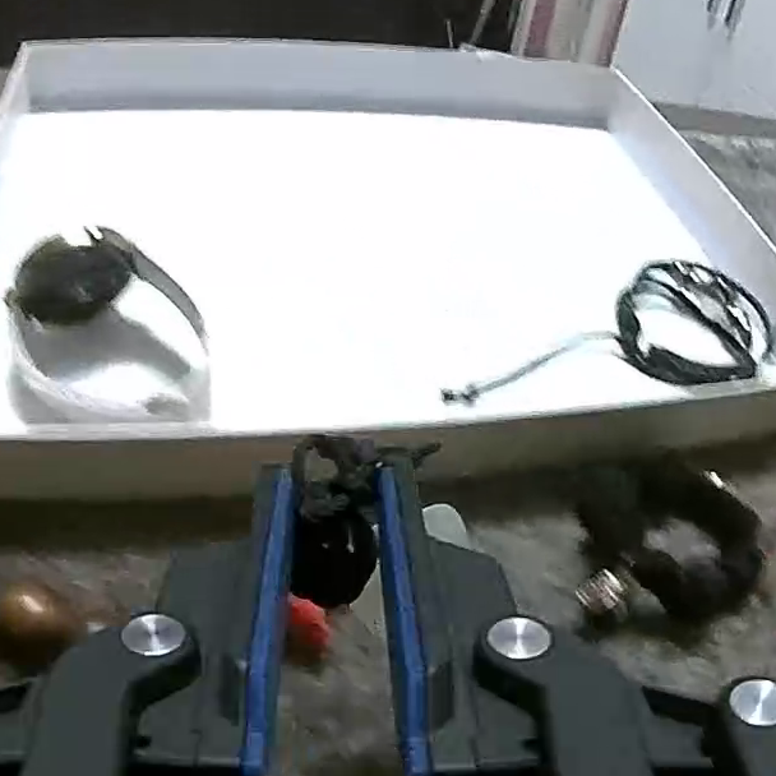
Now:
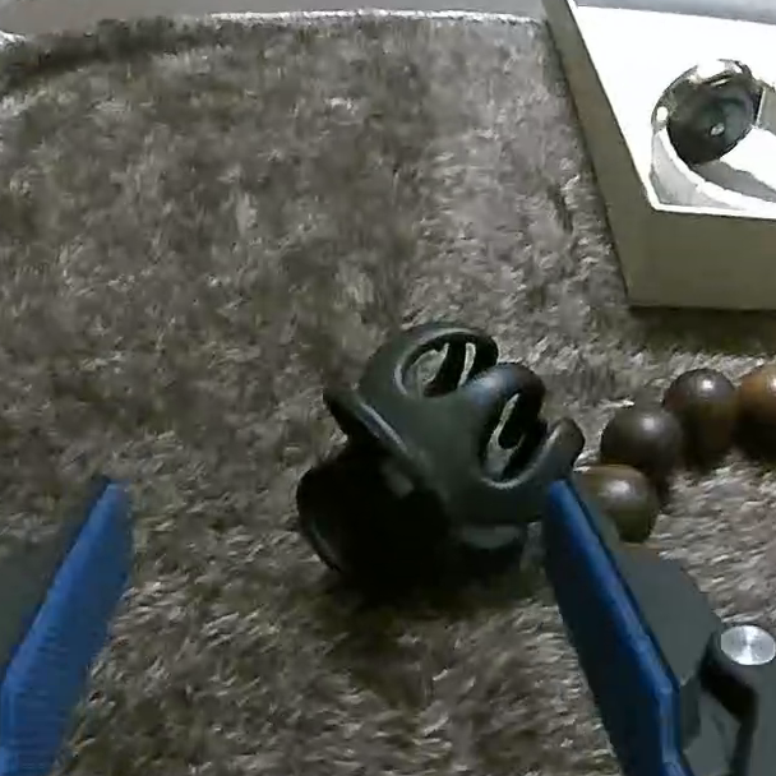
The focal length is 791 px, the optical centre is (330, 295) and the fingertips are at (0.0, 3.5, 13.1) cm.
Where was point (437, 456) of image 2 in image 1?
out of view
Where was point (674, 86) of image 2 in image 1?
[30, 259]
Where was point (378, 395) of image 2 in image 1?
out of view
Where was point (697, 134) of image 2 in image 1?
[65, 299]
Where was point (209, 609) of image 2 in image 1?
out of view
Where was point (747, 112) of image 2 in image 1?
[116, 277]
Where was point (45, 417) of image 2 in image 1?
out of view
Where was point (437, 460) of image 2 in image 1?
out of view
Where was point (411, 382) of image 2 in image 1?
out of view
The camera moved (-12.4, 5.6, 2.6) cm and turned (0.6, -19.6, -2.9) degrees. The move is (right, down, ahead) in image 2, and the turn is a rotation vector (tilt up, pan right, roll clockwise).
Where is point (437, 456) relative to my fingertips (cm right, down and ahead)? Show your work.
Same point in image 1: out of view, so can't triangulate
Estimated depth ≈ 14.1 cm
Right of the camera = (x - centre x) × depth / focal length = (437 - 330) × 14.1 / 791 = 1.9 cm
Down from the camera = (y - centre y) × depth / focal length = (456 - 295) × 14.1 / 791 = 2.9 cm
Offset = (right, down, depth) - fingertips = (1.9, 2.9, 14.1) - (0.0, 3.5, 13.1) = (1.9, -0.6, 1.0) cm
Would closing now pinch that exact spot? maybe
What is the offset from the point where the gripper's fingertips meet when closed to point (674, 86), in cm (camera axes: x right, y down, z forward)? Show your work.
Same point in image 1: (30, 259)
Lens distortion: too large to triangulate
Estimated depth ≈ 23.4 cm
Right of the camera ≈ 11.2 cm
Down from the camera ≈ -6.8 cm
Offset = (right, down, depth) - fingertips = (11.2, -6.8, 23.4) - (0.0, 3.5, 13.1) = (11.2, -10.3, 10.3) cm
Would closing now pinch that exact spot? no
